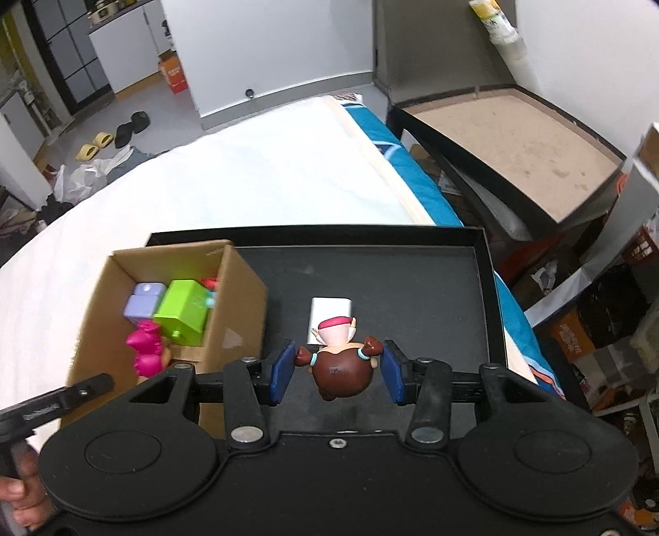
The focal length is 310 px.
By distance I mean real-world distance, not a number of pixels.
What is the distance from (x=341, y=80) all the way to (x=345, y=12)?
376 millimetres

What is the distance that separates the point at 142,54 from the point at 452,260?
2585 mm

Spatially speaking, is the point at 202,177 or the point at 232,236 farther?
the point at 202,177

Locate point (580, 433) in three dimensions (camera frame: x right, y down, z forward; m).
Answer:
(0.054, 0.036, 0.045)

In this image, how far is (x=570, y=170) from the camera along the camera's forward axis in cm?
40.3

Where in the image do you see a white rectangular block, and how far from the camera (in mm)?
(331,306), 279 mm

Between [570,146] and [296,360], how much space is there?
645mm

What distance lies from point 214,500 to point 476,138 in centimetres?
55.6

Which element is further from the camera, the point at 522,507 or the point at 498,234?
the point at 498,234

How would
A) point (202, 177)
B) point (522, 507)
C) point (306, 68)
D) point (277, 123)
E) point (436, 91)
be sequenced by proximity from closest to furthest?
point (522, 507)
point (202, 177)
point (277, 123)
point (436, 91)
point (306, 68)

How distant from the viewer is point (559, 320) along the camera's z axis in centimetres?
54.8

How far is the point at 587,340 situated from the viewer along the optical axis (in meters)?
0.480

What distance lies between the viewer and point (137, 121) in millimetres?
1327

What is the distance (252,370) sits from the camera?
9.7 centimetres

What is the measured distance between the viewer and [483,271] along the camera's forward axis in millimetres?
288

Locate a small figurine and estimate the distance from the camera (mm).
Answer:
(340, 363), 124 mm

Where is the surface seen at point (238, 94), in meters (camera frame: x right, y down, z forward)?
(-0.470, -0.835, 1.213)

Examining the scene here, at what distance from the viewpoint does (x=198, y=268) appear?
25.6 centimetres

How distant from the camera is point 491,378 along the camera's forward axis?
0.079 metres

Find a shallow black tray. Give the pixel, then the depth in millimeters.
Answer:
(486,297), 278 millimeters
